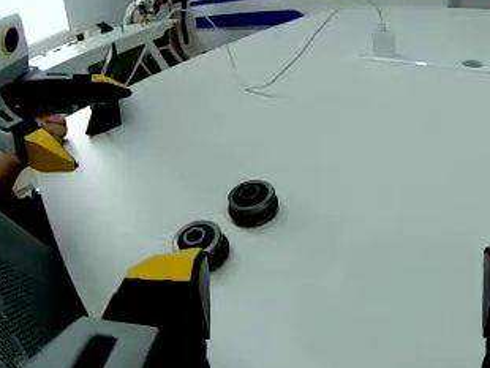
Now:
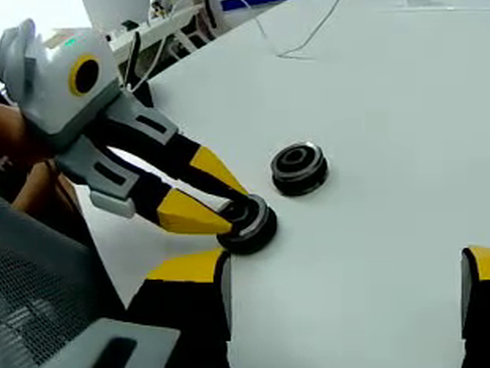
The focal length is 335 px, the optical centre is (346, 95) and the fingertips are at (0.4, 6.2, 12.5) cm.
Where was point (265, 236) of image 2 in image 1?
[218, 261]
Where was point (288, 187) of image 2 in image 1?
[241, 218]
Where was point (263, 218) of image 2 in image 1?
[217, 244]
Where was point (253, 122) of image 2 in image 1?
[214, 151]
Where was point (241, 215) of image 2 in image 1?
[197, 238]
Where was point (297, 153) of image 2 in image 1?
[252, 190]
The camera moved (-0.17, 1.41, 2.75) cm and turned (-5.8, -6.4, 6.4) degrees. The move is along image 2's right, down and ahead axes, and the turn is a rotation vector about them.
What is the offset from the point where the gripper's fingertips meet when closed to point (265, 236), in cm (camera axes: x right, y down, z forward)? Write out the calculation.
Match in image 1: (218, 261)
Lens distortion: too large to triangulate
Depth ≈ 19.9 cm
Right of the camera ≈ -5.3 cm
Down from the camera ≈ 9.1 cm
Offset = (right, down, depth) - fingertips = (-5.3, 9.1, 19.9) - (0.4, 6.2, 12.5) = (-5.7, 2.9, 7.4) cm
Between the fingers? no
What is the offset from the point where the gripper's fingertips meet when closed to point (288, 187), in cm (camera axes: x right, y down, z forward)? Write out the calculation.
Match in image 1: (241, 218)
Lens distortion: too large to triangulate
Depth ≈ 23.8 cm
Right of the camera ≈ -4.3 cm
Down from the camera ≈ 6.7 cm
Offset = (right, down, depth) - fingertips = (-4.3, 6.7, 23.8) - (0.4, 6.2, 12.5) = (-4.7, 0.5, 11.3) cm
Between the fingers? no
